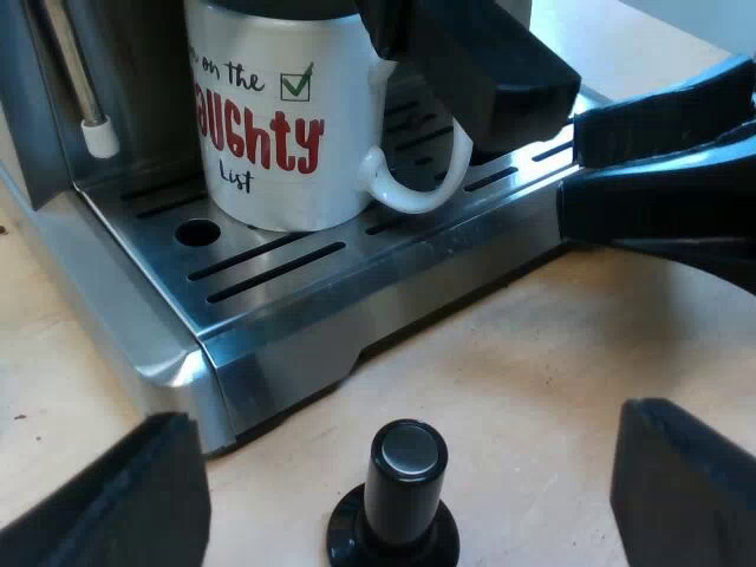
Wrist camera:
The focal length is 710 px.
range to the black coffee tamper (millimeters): 233
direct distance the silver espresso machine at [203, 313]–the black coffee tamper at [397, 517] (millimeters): 107
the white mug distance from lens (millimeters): 272
